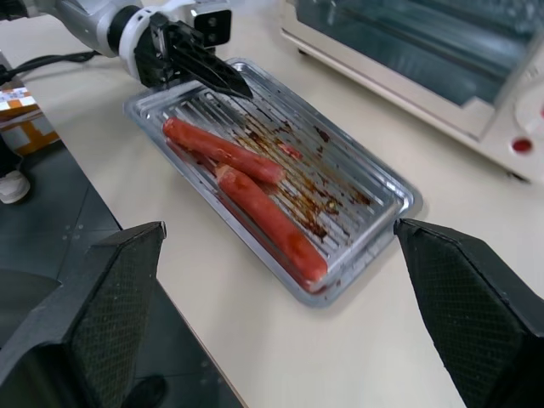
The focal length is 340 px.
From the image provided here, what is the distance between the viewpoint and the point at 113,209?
283 millimetres

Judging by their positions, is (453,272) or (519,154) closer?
(453,272)

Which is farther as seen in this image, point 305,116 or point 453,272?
point 305,116

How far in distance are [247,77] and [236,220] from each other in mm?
197

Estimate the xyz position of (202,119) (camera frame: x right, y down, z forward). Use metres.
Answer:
(-0.064, -0.084, 0.332)

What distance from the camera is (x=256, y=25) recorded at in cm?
49.7

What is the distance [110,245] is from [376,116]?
34.6 centimetres

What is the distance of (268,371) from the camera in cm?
20.5

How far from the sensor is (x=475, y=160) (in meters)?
0.318

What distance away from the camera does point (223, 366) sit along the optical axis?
0.207 metres

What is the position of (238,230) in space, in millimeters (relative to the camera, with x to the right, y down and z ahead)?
(-23, 21, 261)

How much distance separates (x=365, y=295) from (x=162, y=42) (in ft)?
0.855

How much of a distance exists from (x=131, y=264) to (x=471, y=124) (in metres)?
0.314

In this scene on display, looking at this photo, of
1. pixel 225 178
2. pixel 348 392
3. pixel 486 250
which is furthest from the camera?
pixel 225 178

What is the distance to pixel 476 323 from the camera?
6.6 centimetres

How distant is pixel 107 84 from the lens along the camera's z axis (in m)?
0.401

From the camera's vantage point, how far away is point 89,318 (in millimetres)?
60

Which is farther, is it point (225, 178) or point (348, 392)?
point (225, 178)

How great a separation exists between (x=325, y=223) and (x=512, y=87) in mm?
182

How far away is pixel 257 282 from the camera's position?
24.1cm

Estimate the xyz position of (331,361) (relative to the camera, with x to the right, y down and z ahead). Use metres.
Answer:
(0.040, 0.097, 0.205)

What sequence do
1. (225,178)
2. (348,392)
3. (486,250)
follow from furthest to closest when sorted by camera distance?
(225,178) > (348,392) > (486,250)

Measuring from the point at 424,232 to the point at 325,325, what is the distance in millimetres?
148
